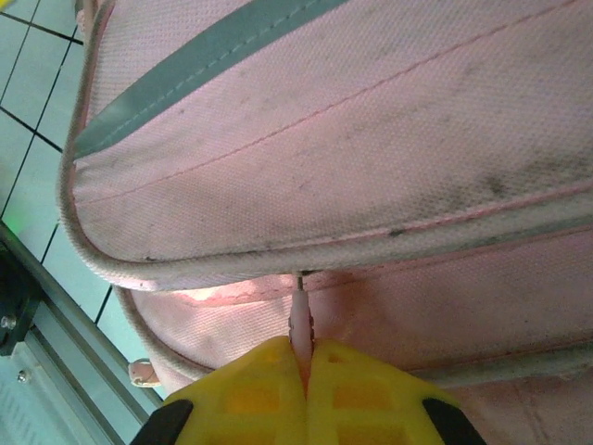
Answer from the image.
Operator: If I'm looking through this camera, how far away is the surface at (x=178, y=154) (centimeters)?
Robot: 10.6 centimeters
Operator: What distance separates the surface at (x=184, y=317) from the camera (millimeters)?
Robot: 116 millimeters
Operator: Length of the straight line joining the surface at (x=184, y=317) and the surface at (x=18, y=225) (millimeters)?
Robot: 344 millimeters
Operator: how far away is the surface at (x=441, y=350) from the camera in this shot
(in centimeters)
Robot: 9.0 centimeters
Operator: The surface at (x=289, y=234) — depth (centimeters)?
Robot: 8.7 centimeters
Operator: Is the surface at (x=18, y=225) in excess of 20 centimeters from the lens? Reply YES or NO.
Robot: YES
